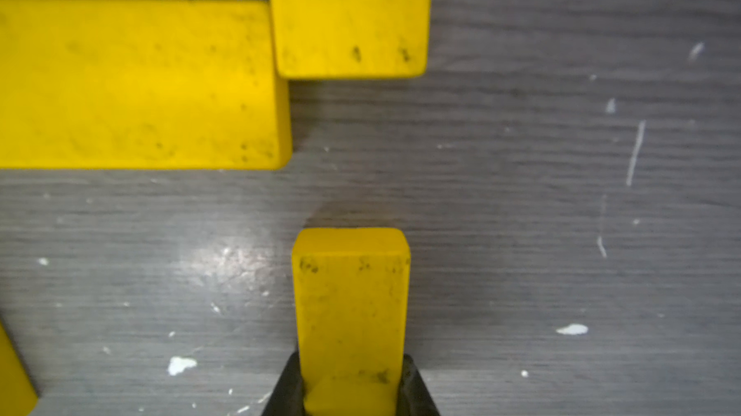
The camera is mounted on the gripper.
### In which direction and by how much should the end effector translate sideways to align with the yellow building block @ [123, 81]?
Left by 45 millimetres

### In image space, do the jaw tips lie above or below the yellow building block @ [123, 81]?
Below

